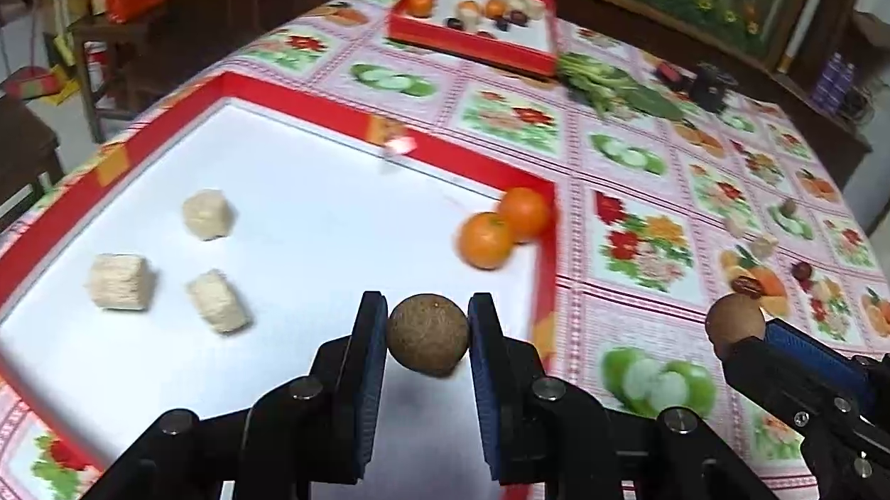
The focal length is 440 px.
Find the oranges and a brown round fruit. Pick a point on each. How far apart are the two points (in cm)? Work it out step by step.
Oranges: pixel (487, 241), depth ≈ 22.3 cm
Brown round fruit: pixel (429, 334), depth ≈ 10.5 cm
Offset in the image plane ≈ 3.2 cm
Depth offset = 22.3 - 10.5 = 11.8 cm
Distance = √(offset in the image plane² + depth offset²) = √(3.2² + 11.8²) = 12.2 cm
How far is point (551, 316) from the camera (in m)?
0.19
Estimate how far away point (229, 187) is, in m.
0.24
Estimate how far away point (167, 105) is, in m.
0.24
